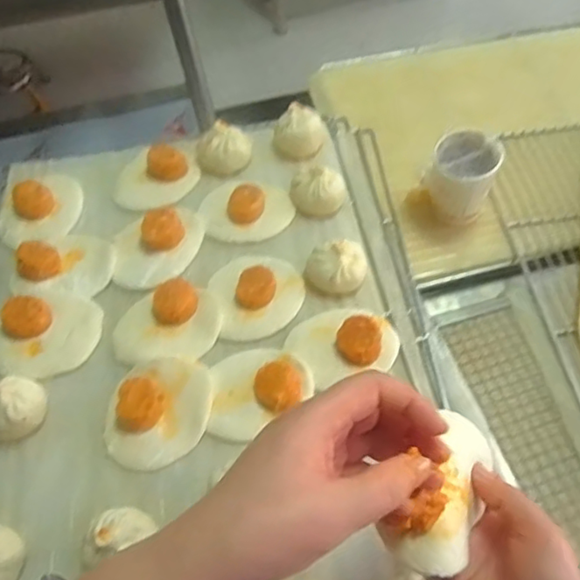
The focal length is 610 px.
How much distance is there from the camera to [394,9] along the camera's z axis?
2432 mm

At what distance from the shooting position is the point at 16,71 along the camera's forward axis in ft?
7.627

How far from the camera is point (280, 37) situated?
2.440 metres

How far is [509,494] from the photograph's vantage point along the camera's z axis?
339 mm

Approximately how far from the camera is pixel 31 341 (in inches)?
22.85

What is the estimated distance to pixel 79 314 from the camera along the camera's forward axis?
597 millimetres

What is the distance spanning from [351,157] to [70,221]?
313mm

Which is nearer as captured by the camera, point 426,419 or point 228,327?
point 426,419

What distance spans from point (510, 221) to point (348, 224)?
0.200 metres

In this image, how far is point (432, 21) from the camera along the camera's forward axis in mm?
2505

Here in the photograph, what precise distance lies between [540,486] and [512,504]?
20.2 cm

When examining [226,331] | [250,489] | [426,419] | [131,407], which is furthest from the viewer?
[226,331]

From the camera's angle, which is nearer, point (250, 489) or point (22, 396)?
point (250, 489)

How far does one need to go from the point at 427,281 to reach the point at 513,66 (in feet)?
1.301

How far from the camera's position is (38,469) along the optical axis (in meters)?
0.512

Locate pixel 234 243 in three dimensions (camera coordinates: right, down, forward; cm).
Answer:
(-5.6, -4.7, 63.9)

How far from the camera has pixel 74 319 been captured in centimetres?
59.4

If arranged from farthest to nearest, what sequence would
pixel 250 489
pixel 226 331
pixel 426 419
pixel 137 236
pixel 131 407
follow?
pixel 137 236
pixel 226 331
pixel 131 407
pixel 426 419
pixel 250 489

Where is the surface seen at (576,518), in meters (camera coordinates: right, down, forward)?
(0.249, 0.199, 0.496)

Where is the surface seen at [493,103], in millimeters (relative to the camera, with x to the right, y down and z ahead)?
(277, -251, 818)

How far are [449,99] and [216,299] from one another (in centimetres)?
46.6

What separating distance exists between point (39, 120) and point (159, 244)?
185.6 cm

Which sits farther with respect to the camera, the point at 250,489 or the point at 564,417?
the point at 564,417
